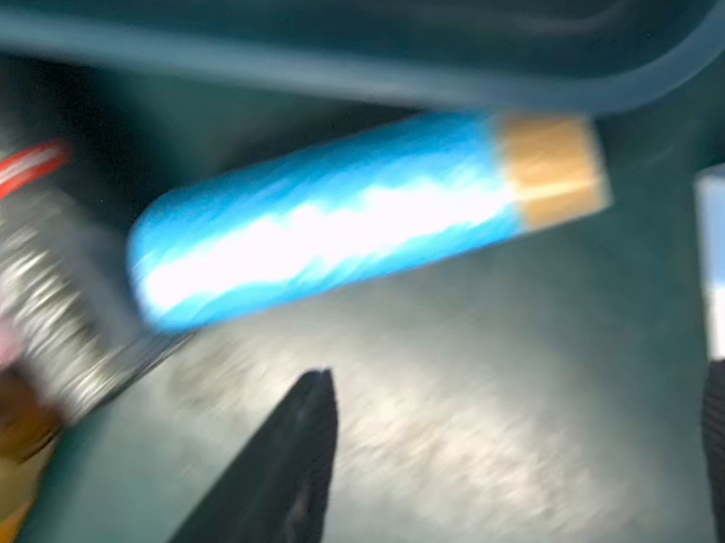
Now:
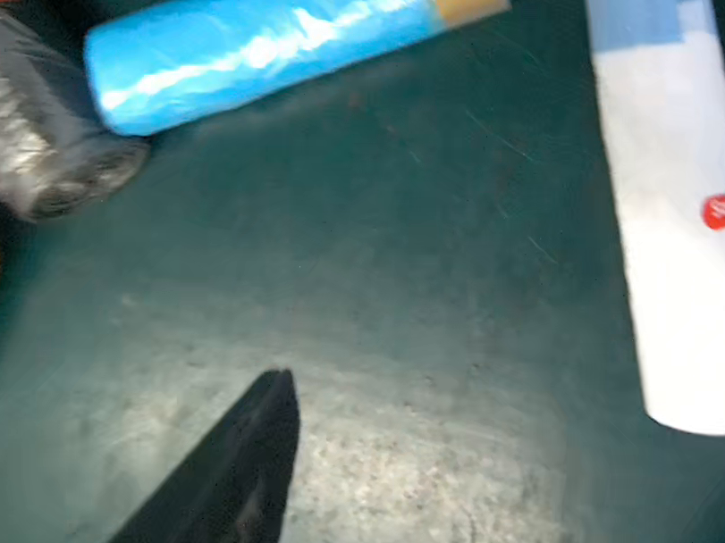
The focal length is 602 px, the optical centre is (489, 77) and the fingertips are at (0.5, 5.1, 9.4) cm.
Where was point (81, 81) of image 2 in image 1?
[131, 284]
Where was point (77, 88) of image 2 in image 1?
[128, 288]
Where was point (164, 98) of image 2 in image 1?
[219, 304]
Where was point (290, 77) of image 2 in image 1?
[358, 280]
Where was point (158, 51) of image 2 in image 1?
[214, 255]
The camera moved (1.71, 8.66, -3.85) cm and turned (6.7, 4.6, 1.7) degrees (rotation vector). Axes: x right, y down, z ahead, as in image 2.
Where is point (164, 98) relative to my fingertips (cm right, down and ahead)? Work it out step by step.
Same point in image 1: (219, 304)
Lens distortion: small
Corrected for the turn = (219, 304) rotated by (-6.7, -4.6, -1.7) degrees = (150, 410)
Parallax in y = 410 - 98 = 312 px
Pixels from centre = 410 - 77 = 333 px
Depth = (focal length × move down - pixels from centre × move ahead) / parallax = (602 × 8.66 - 333 × (-3.85)) / 312 = (5213.32 - (-1282.05)) / 312 = 6495.37 / 312 = 20.8 cm
Right of the camera = (x - centre x) × depth / focal length = (164 - 489) × 20.8 / 602 = -11.2 cm
Down from the camera = (y - centre y) × depth / focal length = (98 - 77) × 20.8 / 602 = 0.7 cm
From the fingertips = (right, down, depth) - fingertips = (-11.2, 0.7, 20.8) - (0.5, 5.1, 9.4) = (-11.7, -4.4, 11.4) cm
Between the fingers? no
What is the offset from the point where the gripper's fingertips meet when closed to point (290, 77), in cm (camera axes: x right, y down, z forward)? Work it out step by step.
Same point in image 1: (358, 280)
Lens distortion: small
Corrected for the turn = (358, 280) rotated by (-6.7, -4.6, -1.7) degrees = (306, 372)
Parallax in y = 372 - 77 = 295 px
Pixels from centre = 372 - 77 = 295 px
Depth = (focal length × move down - pixels from centre × move ahead) / parallax = (602 × 8.66 - 295 × (-3.85)) / 295 = (5213.32 - (-1135.75)) / 295 = 6349.07 / 295 = 21.5 cm
Right of the camera = (x - centre x) × depth / focal length = (290 - 489) × 21.5 / 602 = -7.1 cm
Down from the camera = (y - centre y) × depth / focal length = (77 - 77) × 21.5 / 602 = 0.0 cm
From the fingertips = (right, down, depth) - fingertips = (-7.1, 0.0, 21.5) - (0.5, 5.1, 9.4) = (-7.6, -5.1, 12.1) cm
Between the fingers? no
